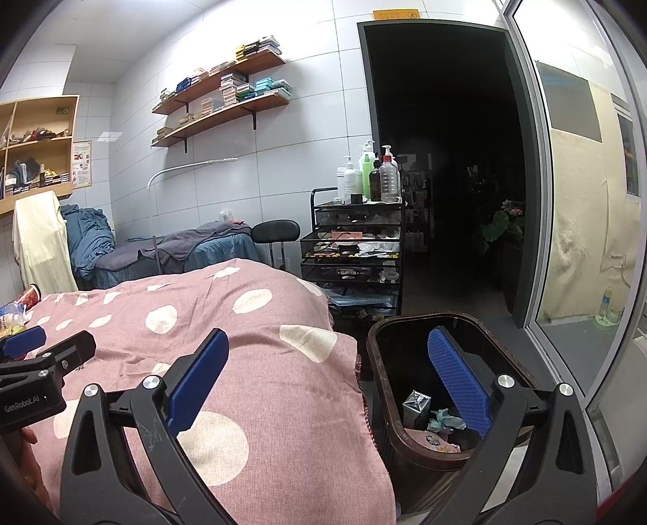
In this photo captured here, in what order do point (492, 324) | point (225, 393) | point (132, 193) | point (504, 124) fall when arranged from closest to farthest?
point (225, 393), point (492, 324), point (132, 193), point (504, 124)

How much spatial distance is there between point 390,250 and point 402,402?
0.461 meters

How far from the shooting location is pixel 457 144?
250.3cm

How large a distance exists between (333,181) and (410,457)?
1349 mm

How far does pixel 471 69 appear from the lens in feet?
5.277

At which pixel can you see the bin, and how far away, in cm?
(375,364), 31.6 cm

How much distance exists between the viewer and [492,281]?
212.4cm

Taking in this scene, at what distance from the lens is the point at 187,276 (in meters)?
0.561

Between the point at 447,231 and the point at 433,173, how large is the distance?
81.6 centimetres

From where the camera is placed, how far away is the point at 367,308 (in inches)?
33.14

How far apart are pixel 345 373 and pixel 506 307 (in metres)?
1.950

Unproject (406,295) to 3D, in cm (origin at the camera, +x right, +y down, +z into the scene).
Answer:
(68.7, 30.4, 210.7)

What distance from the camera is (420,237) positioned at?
125.64 inches

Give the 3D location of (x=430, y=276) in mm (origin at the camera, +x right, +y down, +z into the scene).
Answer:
(1070, 166, 2453)

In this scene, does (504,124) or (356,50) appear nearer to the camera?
(356,50)

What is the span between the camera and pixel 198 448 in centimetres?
12.4

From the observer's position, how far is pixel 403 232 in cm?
82.9

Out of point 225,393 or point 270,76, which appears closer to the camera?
point 225,393
